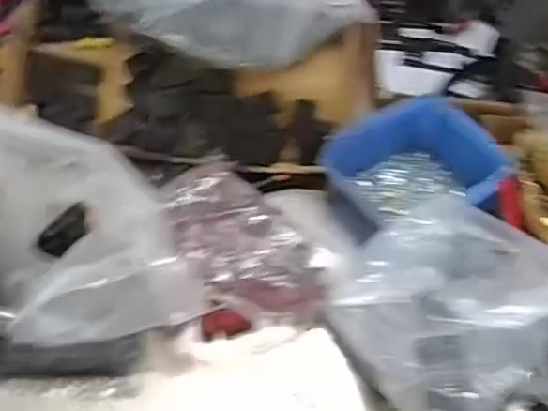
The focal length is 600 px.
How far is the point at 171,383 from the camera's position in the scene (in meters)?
0.455

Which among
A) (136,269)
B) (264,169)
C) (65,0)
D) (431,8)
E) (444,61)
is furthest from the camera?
(431,8)

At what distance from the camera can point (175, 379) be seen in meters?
0.457

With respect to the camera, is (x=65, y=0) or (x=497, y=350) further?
(x=65, y=0)

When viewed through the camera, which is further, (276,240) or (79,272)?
(276,240)

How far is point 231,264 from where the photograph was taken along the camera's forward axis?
488mm

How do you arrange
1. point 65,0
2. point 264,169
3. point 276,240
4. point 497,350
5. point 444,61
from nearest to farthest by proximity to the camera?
point 497,350
point 276,240
point 264,169
point 65,0
point 444,61

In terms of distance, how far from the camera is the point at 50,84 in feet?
1.979

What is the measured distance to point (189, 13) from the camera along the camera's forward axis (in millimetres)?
554

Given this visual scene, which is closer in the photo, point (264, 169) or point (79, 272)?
point (79, 272)

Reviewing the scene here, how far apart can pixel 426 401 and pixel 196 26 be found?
1.224 ft

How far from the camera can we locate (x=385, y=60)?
0.728 m

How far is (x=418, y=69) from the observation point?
0.691 m

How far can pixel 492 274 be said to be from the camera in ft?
1.179

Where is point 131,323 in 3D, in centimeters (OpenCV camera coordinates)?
(-9.7, 8.3, 43.3)

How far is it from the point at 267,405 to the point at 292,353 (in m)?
0.044

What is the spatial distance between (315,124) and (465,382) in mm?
299

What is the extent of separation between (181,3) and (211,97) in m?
0.087

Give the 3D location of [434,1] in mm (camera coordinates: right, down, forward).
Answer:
(212, -265, 784)

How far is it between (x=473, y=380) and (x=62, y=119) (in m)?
0.441

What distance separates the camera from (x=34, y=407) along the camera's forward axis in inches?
16.41

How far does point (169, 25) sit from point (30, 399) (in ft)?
1.078

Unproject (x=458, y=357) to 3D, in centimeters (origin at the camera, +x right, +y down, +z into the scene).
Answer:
(12.6, 10.4, 39.4)
